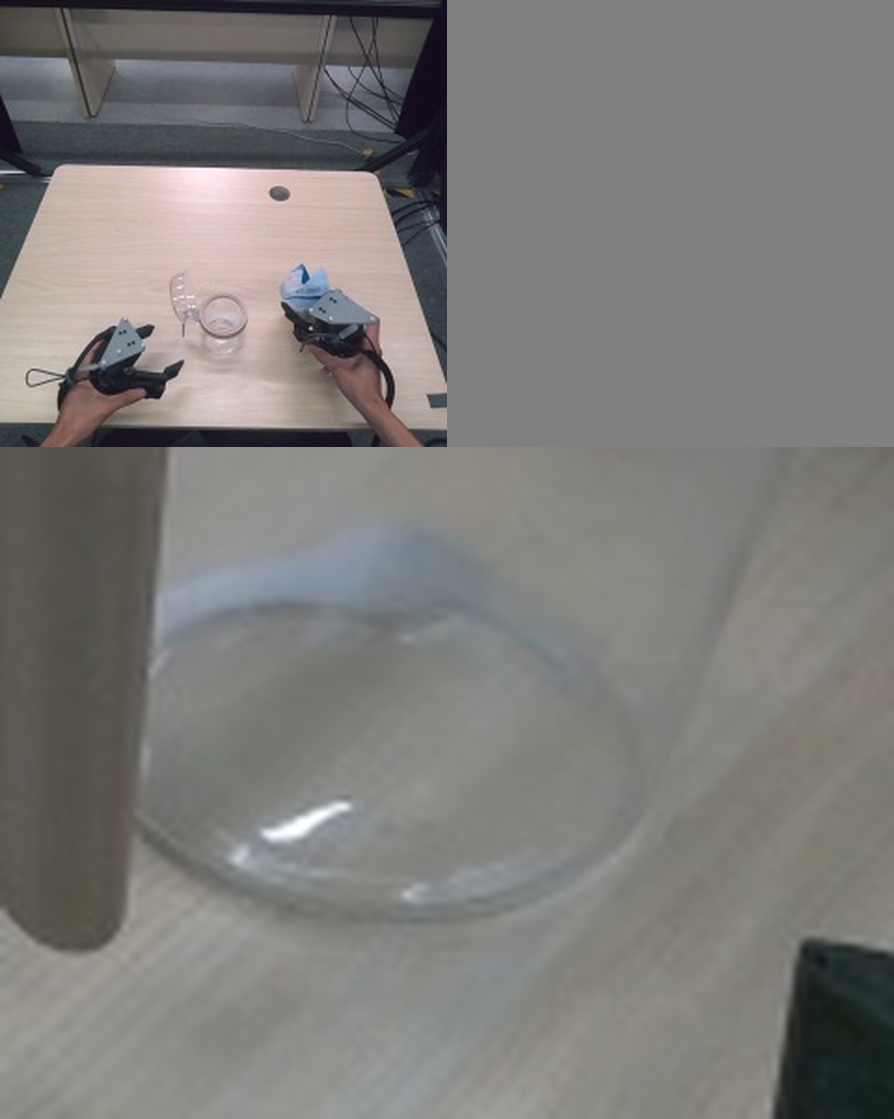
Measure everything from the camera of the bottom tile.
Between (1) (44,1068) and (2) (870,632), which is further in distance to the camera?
(2) (870,632)

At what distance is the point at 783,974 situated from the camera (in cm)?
18.5

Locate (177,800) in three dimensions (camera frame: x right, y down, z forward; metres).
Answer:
(-0.032, 0.002, 0.172)

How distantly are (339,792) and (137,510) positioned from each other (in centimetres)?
6.1

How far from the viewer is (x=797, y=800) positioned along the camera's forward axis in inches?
8.25

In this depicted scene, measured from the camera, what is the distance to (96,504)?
0.110 m

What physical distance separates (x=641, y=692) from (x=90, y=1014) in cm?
7.1

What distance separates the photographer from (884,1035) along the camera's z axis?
8.7 cm

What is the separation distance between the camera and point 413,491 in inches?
5.53

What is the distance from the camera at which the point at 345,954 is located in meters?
0.176

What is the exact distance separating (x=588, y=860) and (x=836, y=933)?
0.101 ft

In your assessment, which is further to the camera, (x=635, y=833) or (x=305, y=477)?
(x=635, y=833)

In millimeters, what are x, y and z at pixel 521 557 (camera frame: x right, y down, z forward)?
(6, -21, 148)

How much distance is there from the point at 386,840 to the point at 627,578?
0.040 m

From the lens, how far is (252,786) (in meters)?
0.168

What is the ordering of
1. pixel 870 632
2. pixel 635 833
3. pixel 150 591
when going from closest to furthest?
1. pixel 150 591
2. pixel 635 833
3. pixel 870 632

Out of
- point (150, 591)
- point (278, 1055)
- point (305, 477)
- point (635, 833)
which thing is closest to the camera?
point (150, 591)

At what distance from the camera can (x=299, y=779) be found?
0.544 feet

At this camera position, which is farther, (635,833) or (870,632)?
(870,632)

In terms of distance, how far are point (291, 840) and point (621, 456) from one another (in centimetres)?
5.7

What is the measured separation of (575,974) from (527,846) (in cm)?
1.6

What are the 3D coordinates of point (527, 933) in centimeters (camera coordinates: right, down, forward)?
(0.9, 1.9, 18.3)

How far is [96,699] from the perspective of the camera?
12.2 centimetres
